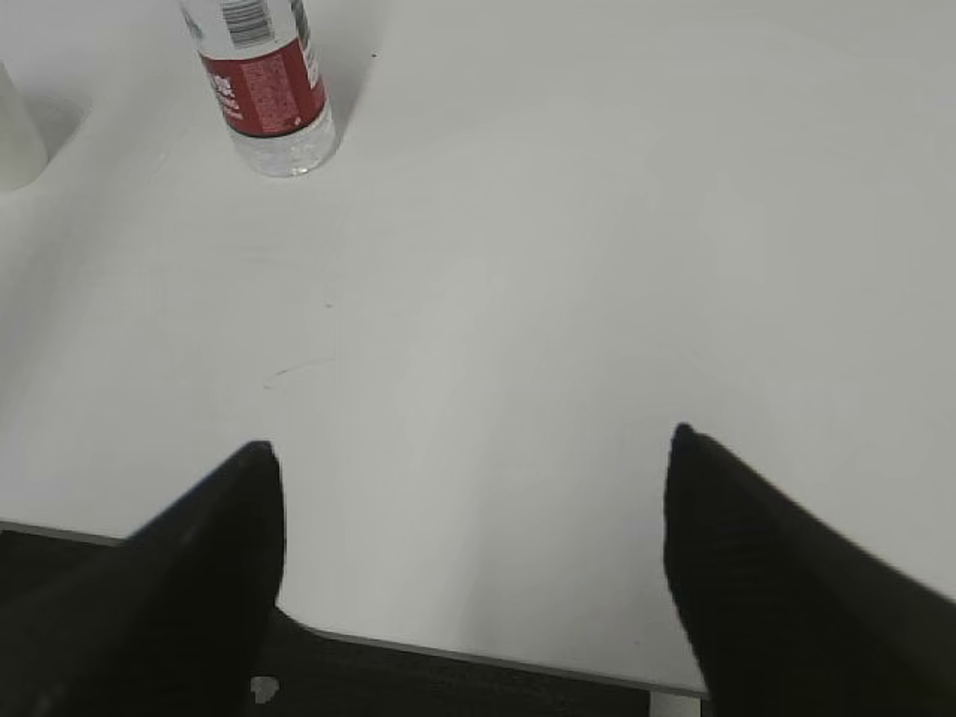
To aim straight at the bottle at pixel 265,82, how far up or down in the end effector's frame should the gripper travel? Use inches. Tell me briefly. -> Should be 1.2 in up.
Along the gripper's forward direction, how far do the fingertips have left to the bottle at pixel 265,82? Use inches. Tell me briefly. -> About 12.5 in.
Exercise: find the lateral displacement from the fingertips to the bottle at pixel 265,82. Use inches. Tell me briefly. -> Approximately 4.2 in left.
